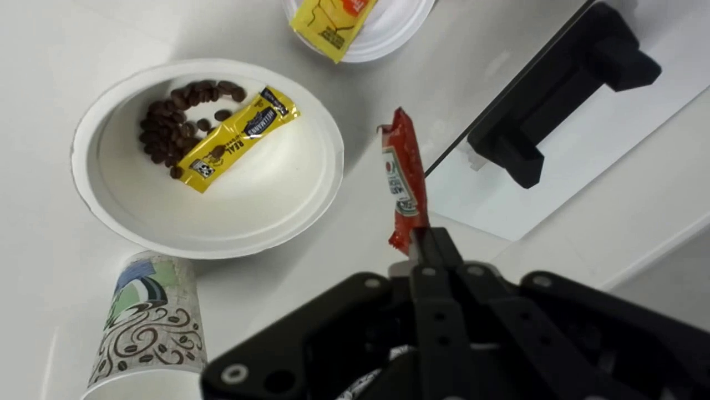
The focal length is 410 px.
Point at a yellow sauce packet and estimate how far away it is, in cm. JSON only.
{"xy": [238, 139], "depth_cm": 27.0}
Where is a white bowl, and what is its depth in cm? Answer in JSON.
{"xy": [277, 189], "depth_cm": 31.0}
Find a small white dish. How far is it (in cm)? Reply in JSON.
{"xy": [402, 33], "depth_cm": 25.1}
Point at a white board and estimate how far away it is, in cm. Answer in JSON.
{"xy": [488, 206], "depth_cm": 44.3}
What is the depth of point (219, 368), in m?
0.087
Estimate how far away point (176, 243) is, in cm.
28.9
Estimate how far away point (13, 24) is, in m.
0.209
